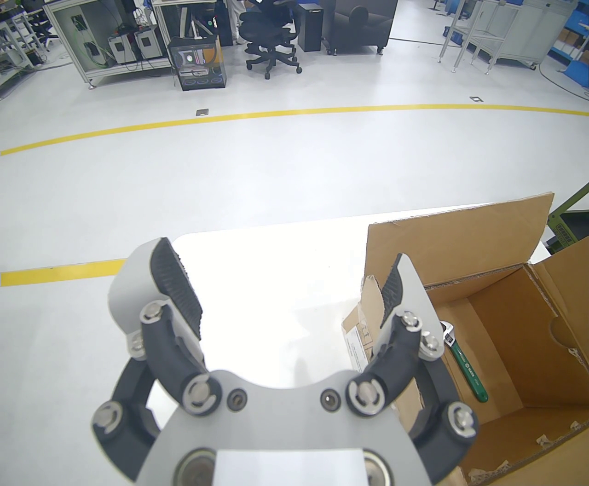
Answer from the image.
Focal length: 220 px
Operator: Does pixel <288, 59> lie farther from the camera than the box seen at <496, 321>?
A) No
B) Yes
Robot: B
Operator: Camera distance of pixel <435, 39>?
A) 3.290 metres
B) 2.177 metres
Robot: A
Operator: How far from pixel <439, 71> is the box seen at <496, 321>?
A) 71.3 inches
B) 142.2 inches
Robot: B
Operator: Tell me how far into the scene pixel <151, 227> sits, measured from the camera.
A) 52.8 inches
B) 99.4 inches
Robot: A
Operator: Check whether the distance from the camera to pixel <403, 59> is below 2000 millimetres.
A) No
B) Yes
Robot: A
